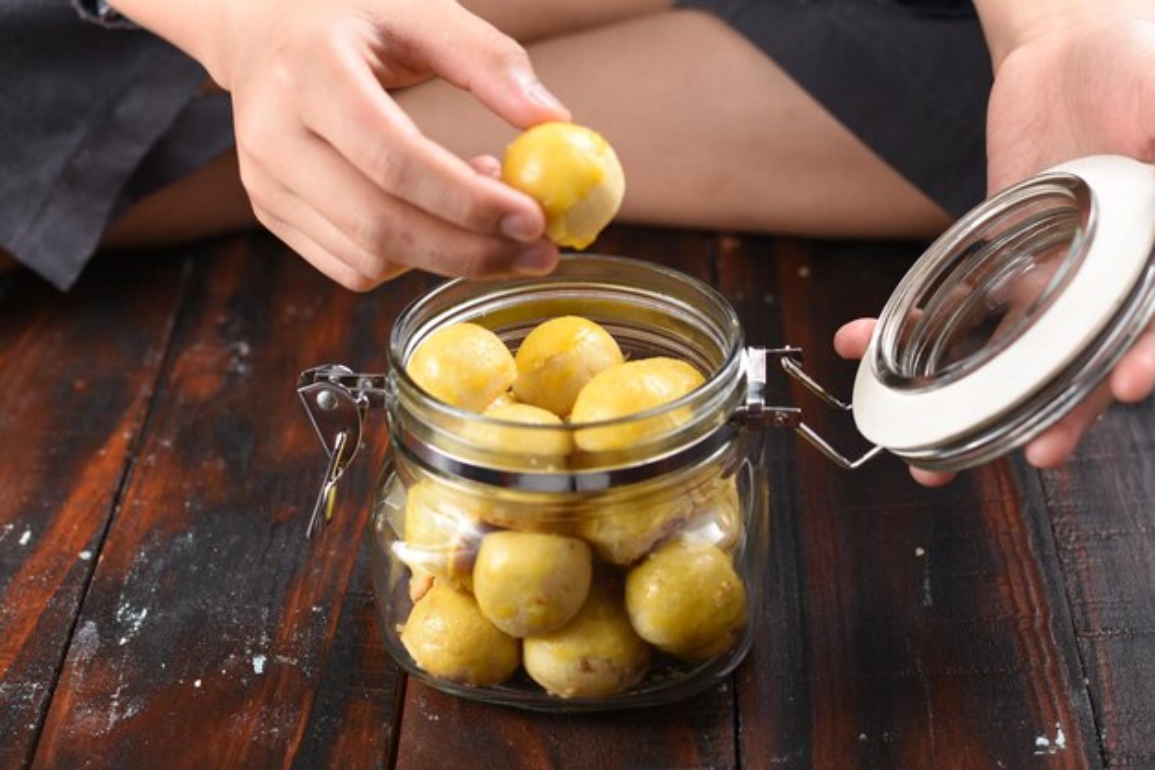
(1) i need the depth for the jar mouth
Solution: 0.719 m
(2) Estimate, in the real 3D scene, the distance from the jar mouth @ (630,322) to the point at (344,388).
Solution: 0.086 m
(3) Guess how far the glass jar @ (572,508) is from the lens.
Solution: 0.653 m
